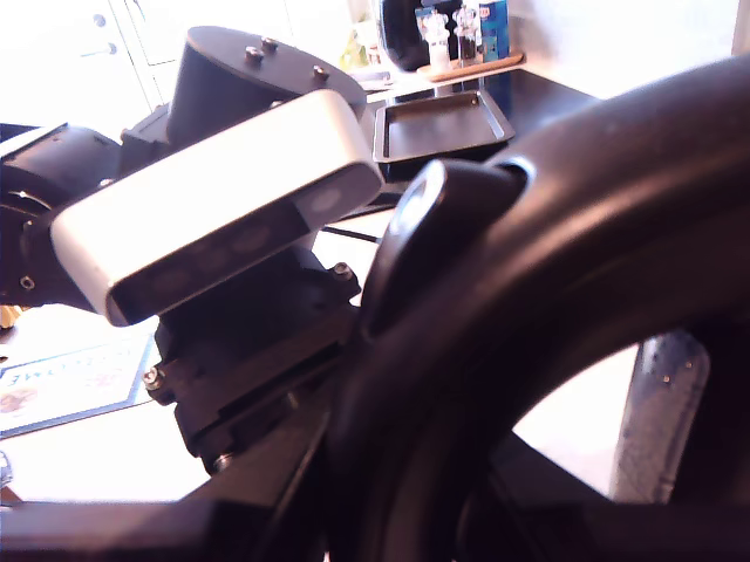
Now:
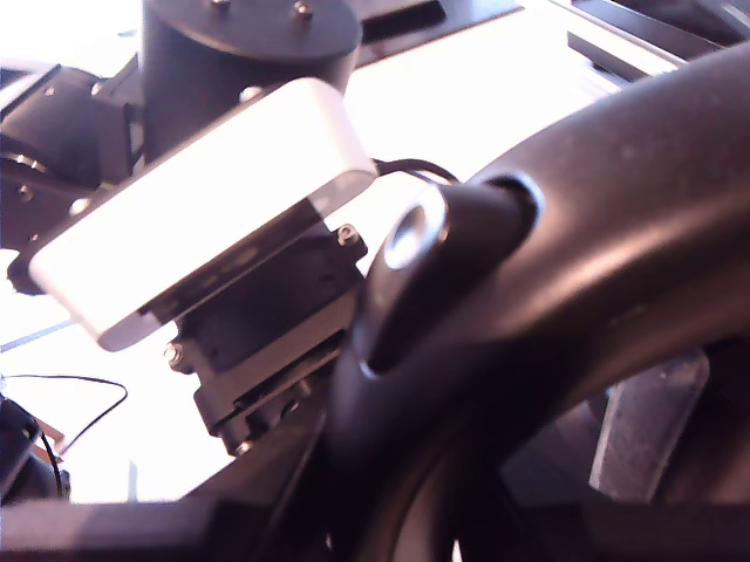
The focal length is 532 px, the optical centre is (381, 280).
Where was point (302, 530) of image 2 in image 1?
on the gripper
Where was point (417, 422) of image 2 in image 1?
moved
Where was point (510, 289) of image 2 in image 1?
moved
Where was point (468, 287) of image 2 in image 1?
moved
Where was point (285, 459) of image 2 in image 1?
on the gripper
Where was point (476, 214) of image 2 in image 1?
moved
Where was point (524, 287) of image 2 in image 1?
moved
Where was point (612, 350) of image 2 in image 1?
on the gripper
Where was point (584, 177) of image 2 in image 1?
moved
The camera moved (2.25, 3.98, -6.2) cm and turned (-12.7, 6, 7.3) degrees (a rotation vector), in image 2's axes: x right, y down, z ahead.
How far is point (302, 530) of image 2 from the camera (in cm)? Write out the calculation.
Match in image 1: it moves with the camera, so can't triangulate
Depth: about 8.9 cm
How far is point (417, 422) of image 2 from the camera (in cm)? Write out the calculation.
Match in image 1: it moved, so can't triangulate
Depth: about 7.8 cm
